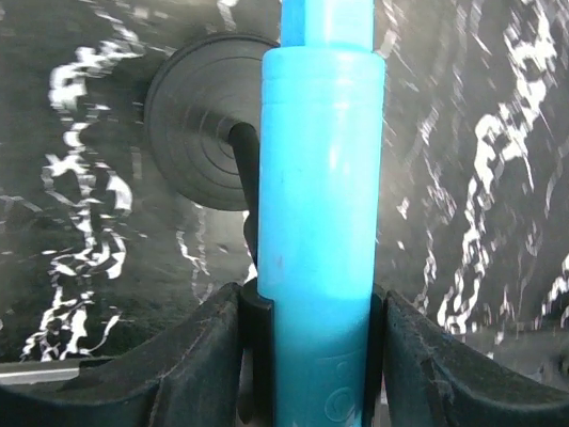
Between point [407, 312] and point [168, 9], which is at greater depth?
point [168, 9]
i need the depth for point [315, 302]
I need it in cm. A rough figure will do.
12
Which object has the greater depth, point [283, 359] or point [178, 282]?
point [178, 282]
